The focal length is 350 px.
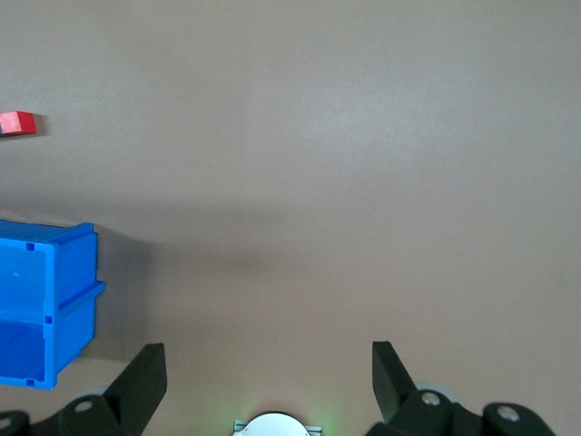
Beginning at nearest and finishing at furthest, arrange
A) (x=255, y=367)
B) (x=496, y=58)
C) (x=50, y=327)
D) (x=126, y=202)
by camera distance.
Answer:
(x=50, y=327) < (x=496, y=58) < (x=126, y=202) < (x=255, y=367)

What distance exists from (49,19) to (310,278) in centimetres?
65.7

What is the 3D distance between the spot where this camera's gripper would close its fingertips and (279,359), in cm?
59.7

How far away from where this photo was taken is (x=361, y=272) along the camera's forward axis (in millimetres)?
673

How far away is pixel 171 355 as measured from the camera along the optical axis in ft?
2.38

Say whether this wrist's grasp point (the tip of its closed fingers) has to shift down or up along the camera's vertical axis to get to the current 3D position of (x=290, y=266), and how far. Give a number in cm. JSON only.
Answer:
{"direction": "down", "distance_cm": 3.1}

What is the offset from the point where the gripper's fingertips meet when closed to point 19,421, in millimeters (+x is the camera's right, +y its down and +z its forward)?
(-64, -4, -68)

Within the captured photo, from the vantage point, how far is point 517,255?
652 mm

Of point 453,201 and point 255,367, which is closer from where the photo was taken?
point 453,201

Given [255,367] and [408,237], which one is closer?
[408,237]

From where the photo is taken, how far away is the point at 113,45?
614mm

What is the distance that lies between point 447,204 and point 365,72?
27.9cm

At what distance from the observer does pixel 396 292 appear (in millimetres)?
677

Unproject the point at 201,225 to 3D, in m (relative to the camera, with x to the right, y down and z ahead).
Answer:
(-0.175, 0.012, 0.670)

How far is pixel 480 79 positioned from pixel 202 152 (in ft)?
1.65

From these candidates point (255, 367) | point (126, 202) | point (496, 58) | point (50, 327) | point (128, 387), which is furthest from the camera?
point (255, 367)

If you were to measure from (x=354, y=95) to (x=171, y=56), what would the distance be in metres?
0.33

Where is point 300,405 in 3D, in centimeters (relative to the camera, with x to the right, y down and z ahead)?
(1.7, 39.1, 73.5)

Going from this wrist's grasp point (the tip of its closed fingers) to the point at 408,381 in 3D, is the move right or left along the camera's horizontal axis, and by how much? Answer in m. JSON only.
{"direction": "right", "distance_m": 0.050}

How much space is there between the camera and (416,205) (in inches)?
25.34

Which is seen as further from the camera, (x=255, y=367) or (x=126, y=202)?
(x=255, y=367)

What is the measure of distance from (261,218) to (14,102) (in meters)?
0.50

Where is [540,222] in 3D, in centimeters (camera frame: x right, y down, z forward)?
(45.5, 0.7, 63.9)

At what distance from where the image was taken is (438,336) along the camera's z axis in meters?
0.69

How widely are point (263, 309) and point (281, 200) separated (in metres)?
0.22

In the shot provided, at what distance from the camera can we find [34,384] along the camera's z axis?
571 mm

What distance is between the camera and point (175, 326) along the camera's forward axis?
713 mm
